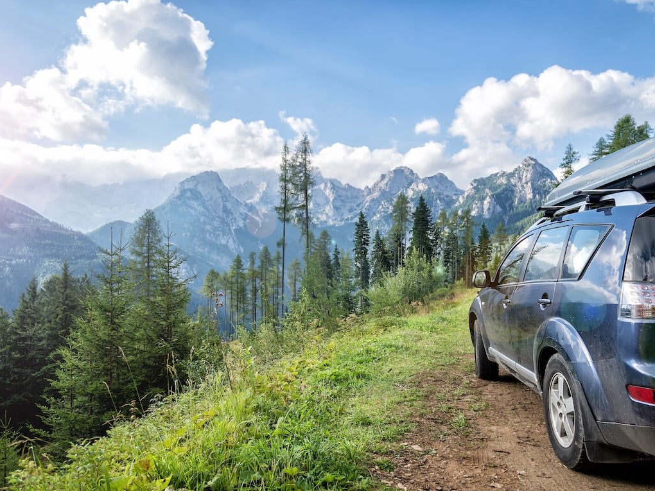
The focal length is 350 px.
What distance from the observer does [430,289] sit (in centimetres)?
2470

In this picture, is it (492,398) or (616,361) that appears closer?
(616,361)

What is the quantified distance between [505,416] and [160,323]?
43.1ft

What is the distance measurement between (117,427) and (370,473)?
3.37 metres

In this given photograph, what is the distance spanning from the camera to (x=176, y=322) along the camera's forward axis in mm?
14247

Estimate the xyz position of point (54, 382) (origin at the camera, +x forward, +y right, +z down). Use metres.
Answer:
(15.27, -11.62, 5.85)

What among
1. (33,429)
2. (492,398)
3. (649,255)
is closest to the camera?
(649,255)

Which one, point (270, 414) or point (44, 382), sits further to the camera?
point (44, 382)

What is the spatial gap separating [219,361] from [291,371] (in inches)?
98.1

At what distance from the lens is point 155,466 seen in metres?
2.66

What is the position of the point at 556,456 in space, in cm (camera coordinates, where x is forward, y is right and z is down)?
(311, 207, 191)

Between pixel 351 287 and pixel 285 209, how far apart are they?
10.1 meters

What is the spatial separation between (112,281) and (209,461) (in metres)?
15.0

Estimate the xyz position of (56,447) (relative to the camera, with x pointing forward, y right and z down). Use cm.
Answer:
(1278, -967, 723)

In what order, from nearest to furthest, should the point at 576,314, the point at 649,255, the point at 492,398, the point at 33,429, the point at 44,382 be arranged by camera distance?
the point at 649,255 → the point at 576,314 → the point at 492,398 → the point at 33,429 → the point at 44,382

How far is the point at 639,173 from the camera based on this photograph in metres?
2.91

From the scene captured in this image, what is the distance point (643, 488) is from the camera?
8.25 ft

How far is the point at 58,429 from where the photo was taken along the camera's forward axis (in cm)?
1374

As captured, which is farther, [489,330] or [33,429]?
[33,429]

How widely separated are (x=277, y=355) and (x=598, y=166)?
9.66 meters

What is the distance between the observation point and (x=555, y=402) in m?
3.04

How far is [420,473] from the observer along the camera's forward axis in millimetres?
3021

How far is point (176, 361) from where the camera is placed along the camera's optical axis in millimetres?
13385
